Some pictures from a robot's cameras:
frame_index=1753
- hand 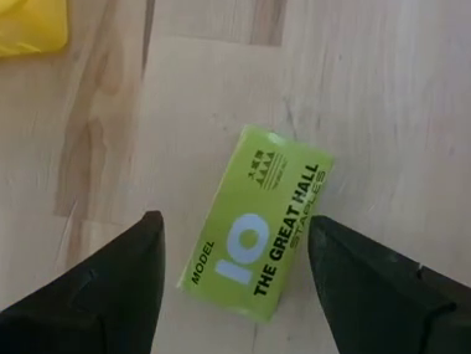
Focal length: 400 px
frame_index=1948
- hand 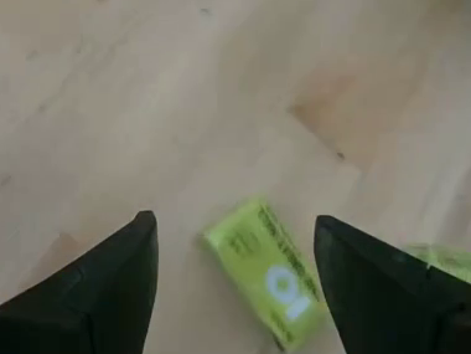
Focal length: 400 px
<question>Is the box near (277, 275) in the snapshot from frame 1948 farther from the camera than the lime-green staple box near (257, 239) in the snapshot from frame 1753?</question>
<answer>Yes</answer>
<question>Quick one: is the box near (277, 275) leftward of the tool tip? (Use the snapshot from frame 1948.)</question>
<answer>No</answer>
